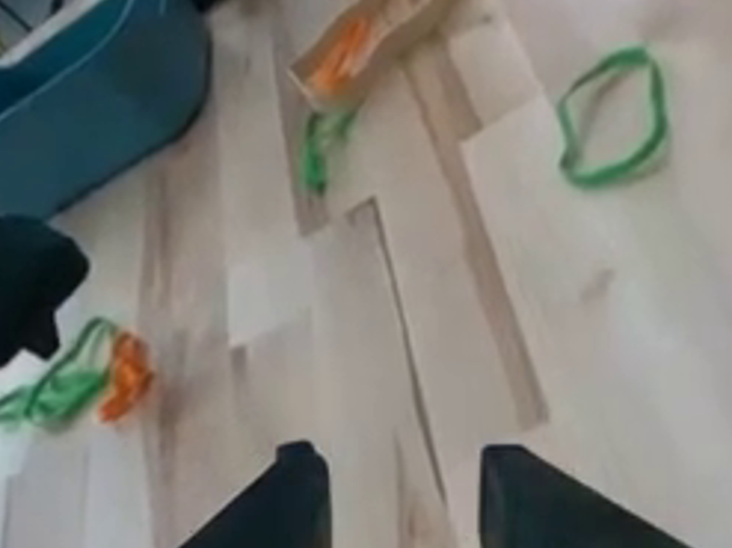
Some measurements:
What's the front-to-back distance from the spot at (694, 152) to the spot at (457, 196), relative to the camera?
5.9 centimetres.
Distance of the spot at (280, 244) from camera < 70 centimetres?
Yep.
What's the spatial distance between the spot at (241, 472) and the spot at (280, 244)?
12.3 centimetres.
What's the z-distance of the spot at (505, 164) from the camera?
41.0 centimetres.
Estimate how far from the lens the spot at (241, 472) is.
39.0 centimetres.
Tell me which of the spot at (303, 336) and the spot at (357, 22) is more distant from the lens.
The spot at (357, 22).
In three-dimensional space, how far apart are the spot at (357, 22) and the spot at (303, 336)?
20.2 centimetres.
